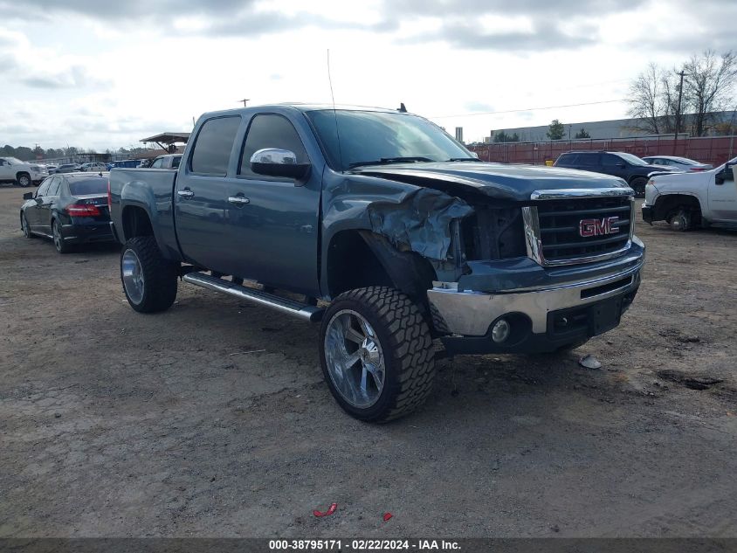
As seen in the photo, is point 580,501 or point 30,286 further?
point 30,286

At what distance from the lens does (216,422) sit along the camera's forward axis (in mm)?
4126

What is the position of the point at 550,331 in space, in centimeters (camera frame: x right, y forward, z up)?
(105, 370, -32)

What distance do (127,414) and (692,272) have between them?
23.9 feet

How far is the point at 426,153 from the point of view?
5.06 m

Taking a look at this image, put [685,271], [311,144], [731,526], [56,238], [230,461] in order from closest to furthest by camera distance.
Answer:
[731,526] < [230,461] < [311,144] < [685,271] < [56,238]

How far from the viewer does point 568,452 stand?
3577 mm

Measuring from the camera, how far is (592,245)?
3997mm

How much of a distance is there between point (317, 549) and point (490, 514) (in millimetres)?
821

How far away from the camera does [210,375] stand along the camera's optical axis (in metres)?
5.03

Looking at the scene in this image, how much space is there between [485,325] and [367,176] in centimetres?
125

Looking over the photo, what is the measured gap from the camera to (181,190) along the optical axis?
5.97 m

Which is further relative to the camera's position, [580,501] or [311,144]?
[311,144]

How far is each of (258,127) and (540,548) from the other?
151 inches

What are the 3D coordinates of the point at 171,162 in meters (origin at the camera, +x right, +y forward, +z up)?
(-5.45, 17.69, 3.17)

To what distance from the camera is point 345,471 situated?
11.3 feet

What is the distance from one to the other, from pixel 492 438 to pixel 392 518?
1037mm

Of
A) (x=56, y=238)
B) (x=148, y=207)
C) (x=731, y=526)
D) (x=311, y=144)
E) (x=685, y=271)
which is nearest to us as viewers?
(x=731, y=526)

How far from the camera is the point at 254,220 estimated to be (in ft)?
16.4

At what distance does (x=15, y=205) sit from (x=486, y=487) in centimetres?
2621

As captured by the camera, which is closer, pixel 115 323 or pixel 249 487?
pixel 249 487

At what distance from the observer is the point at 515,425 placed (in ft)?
12.9

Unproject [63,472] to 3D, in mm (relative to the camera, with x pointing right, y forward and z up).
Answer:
(-1680, 3517, -1077)
